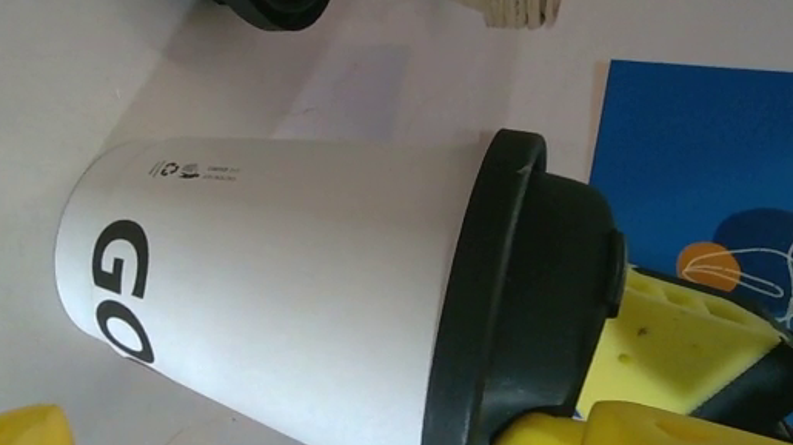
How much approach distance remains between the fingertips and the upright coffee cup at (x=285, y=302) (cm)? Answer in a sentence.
The approach depth from the fingertips to the upright coffee cup at (x=285, y=302) is about 3cm.
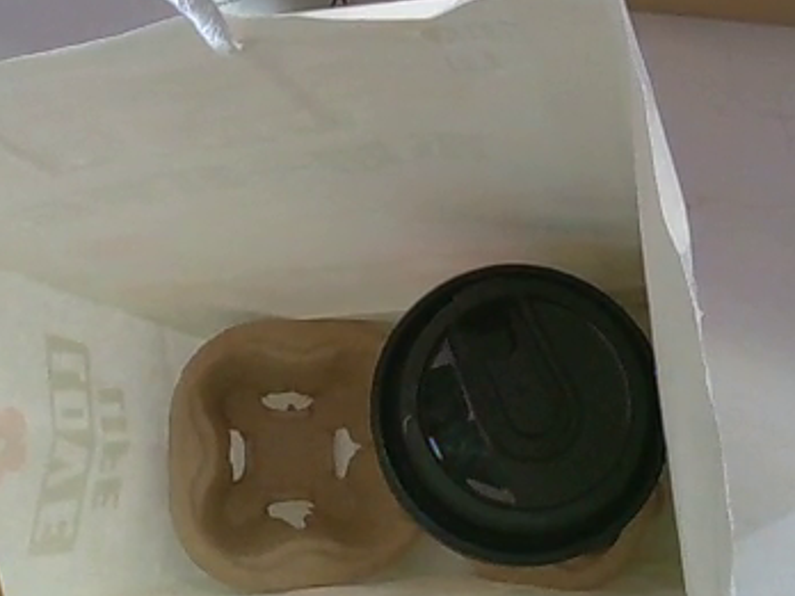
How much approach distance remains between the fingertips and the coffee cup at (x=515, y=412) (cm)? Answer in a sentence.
The approach depth from the fingertips to the coffee cup at (x=515, y=412) is about 14cm.
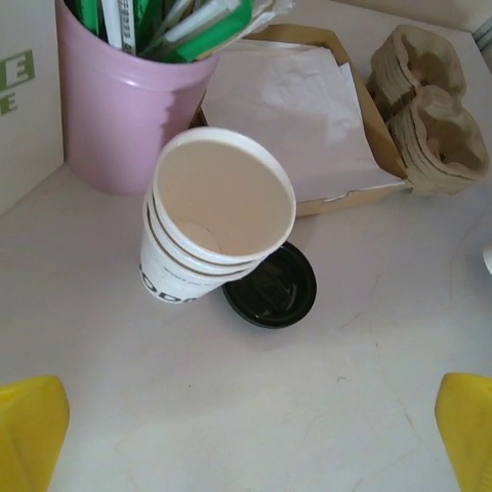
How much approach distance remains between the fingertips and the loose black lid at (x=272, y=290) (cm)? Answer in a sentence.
The approach depth from the fingertips to the loose black lid at (x=272, y=290) is about 25cm.
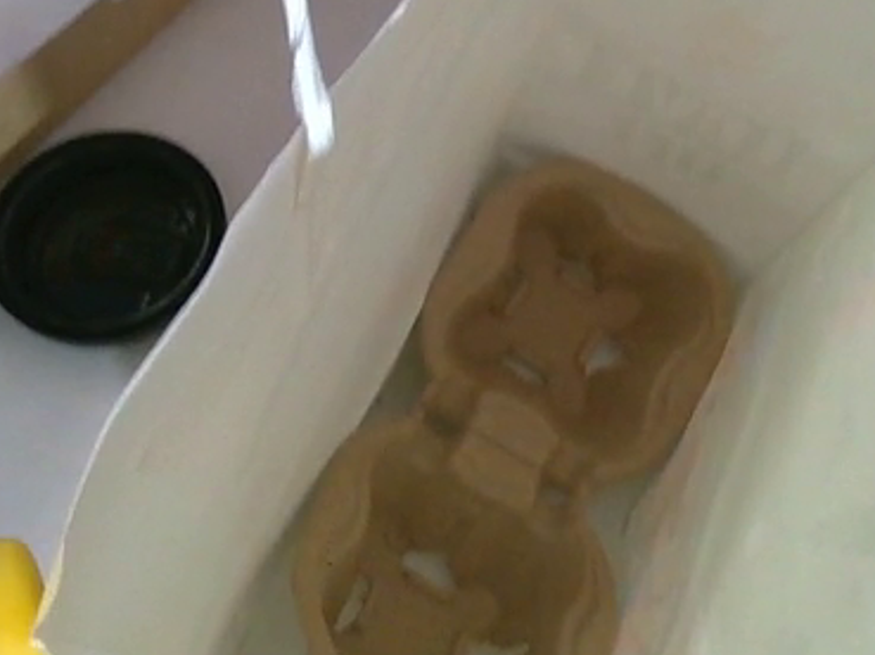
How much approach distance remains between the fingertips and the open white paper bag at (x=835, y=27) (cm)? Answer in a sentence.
The approach depth from the fingertips to the open white paper bag at (x=835, y=27) is about 18cm.
